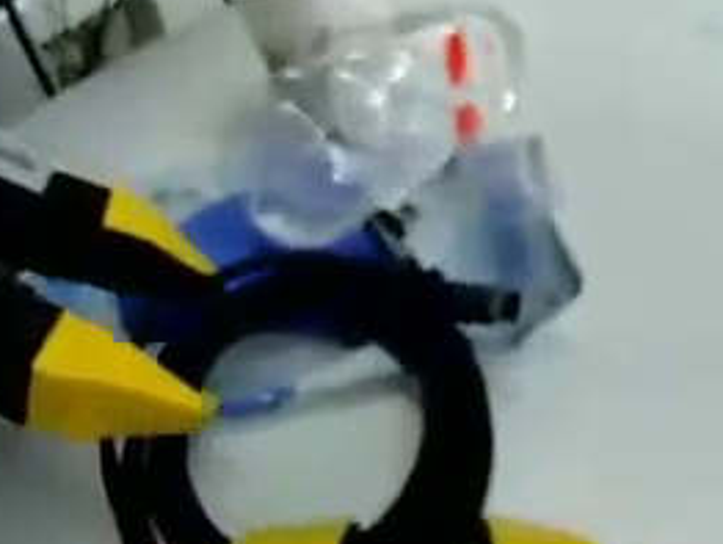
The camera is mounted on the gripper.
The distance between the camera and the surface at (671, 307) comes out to 15.6 centimeters.
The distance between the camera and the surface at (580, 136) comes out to 23.0 centimeters.
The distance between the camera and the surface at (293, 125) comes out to 17.9 centimeters.
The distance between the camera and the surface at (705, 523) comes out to 10.9 centimeters.
